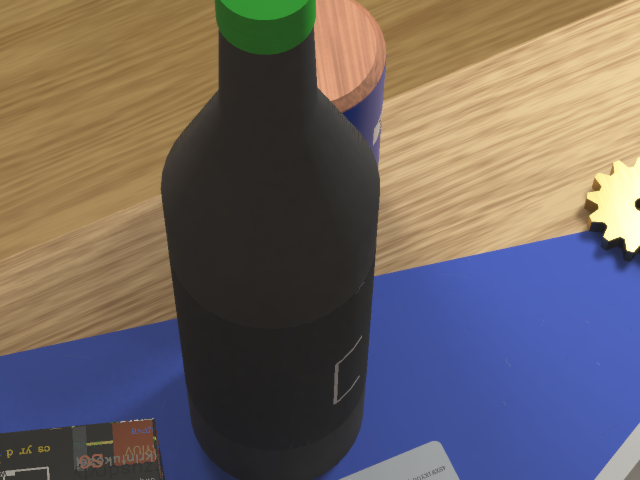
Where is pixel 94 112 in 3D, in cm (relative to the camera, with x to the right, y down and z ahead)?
(-21.2, -12.0, 168.0)

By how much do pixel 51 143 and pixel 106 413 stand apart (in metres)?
0.913

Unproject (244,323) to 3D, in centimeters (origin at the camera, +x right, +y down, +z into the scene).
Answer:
(-2.7, 2.9, 63.1)

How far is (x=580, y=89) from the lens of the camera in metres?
0.866

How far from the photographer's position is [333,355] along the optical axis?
668mm

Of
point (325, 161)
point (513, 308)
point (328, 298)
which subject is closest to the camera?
point (325, 161)

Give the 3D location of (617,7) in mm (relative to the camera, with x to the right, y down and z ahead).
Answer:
(148, -116, 890)

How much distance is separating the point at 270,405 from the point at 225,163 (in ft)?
0.469

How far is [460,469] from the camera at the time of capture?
2.519 feet

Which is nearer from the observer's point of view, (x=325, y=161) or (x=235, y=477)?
(x=325, y=161)

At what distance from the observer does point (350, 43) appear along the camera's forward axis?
0.728m

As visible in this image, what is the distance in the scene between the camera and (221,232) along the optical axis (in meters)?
0.593

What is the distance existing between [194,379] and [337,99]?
0.410 ft

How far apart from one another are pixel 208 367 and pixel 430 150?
0.213 m

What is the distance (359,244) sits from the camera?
0.611 meters

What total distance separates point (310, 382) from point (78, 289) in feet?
0.564

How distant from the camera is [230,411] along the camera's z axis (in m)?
0.704

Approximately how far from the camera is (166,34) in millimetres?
1725

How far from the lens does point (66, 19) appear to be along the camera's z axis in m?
1.733

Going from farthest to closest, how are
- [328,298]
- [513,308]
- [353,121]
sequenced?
[513,308] > [353,121] > [328,298]

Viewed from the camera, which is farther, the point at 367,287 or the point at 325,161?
the point at 367,287

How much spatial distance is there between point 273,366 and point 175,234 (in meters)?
0.076

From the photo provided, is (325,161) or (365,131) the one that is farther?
(365,131)
